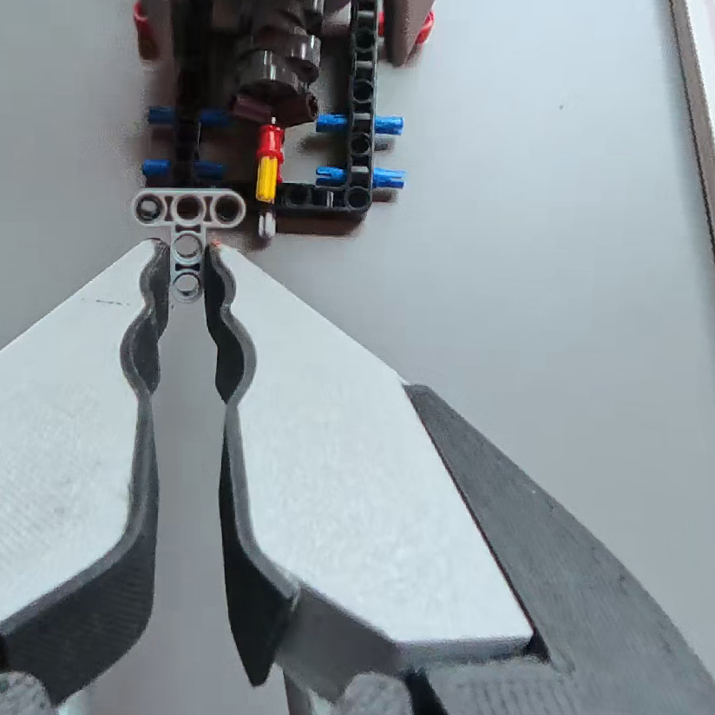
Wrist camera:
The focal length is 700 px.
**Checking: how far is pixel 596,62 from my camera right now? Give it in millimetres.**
221

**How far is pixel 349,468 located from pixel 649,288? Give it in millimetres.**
147

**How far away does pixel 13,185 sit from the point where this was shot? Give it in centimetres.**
18.5

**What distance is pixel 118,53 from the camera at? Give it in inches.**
7.8

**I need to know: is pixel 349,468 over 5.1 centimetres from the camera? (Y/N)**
Y

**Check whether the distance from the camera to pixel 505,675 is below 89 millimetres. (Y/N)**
Y

